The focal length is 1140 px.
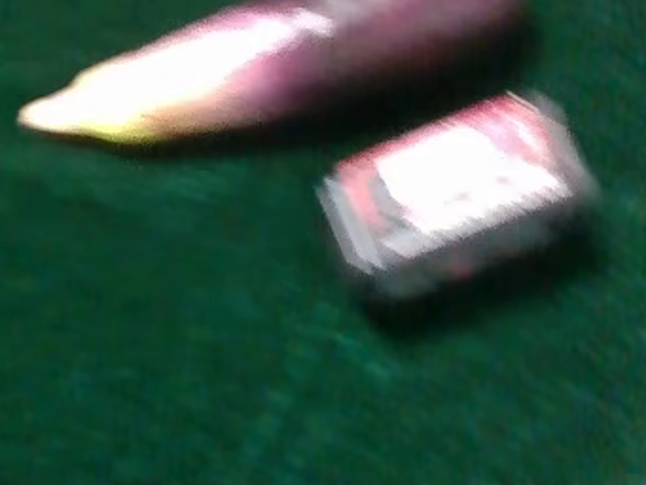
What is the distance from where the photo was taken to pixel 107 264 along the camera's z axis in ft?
1.316

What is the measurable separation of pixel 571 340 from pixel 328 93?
12.1 cm

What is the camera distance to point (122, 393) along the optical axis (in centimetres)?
39.2

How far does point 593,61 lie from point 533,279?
0.084 meters

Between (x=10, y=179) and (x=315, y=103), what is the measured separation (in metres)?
0.112

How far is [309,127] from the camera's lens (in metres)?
0.418

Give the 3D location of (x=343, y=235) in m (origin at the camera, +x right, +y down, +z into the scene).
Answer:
(0.007, -0.002, 0.372)

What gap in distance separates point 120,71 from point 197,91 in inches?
1.16

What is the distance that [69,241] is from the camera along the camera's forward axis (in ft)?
1.317

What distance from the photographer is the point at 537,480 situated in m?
0.400

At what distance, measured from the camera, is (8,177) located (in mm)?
404

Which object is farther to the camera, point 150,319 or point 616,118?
point 616,118

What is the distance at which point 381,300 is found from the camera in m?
0.399

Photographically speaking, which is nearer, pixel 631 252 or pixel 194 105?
pixel 194 105

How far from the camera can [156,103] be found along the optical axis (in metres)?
0.387

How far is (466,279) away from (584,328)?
0.044 metres

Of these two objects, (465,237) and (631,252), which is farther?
(631,252)

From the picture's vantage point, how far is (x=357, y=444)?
0.397 m

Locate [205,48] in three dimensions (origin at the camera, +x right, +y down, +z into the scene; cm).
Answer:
(-3.9, -6.5, 38.5)

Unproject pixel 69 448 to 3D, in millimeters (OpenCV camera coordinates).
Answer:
(-88, 71, 387)

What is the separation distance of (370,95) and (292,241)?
0.057 m
